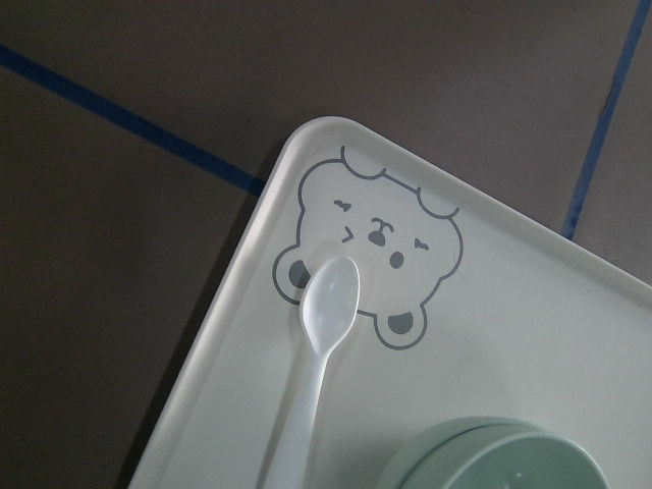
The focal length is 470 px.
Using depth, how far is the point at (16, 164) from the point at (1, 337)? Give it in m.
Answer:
Around 0.090 m.
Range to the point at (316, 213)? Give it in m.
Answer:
Around 0.283 m.
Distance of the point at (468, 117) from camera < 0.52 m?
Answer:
Yes.
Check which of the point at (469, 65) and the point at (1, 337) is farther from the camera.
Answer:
The point at (469, 65).
